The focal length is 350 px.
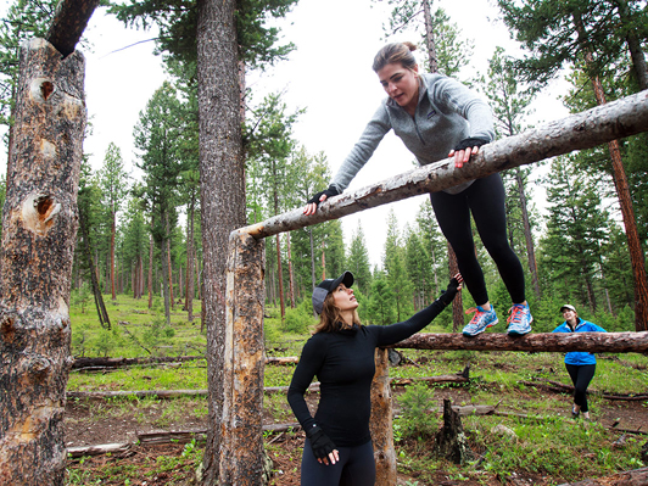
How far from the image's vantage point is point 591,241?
93.2 feet

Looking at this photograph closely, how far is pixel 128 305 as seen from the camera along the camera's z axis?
33698 millimetres

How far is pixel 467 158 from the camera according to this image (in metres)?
1.81

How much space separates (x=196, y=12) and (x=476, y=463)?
27.5ft

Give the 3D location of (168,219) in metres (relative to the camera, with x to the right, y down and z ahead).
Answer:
(-12.99, -1.94, 29.21)

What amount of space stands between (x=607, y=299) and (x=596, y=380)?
39098 millimetres

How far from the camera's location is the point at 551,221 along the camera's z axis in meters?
29.6

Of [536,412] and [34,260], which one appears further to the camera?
[536,412]

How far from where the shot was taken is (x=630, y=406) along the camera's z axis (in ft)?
26.0

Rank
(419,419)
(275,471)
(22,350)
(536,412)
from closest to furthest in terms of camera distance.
(22,350)
(275,471)
(419,419)
(536,412)

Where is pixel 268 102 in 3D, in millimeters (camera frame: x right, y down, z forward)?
(-979, -2482, 6140)

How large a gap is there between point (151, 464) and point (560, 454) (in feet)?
19.5

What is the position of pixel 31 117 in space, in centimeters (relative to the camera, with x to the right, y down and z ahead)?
(-203, -87, 244)

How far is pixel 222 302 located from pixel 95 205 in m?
19.3

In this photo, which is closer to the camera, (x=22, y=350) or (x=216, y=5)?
(x=22, y=350)

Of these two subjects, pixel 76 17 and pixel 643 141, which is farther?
pixel 643 141

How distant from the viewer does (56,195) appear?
95.6 inches

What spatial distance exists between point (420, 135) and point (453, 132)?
0.81 ft

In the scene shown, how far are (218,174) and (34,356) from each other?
11.3ft

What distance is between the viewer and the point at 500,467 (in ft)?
15.5

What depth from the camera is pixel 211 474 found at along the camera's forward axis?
449 cm

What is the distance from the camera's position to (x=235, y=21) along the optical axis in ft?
19.4

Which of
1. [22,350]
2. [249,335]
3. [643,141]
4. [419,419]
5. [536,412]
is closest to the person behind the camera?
[22,350]
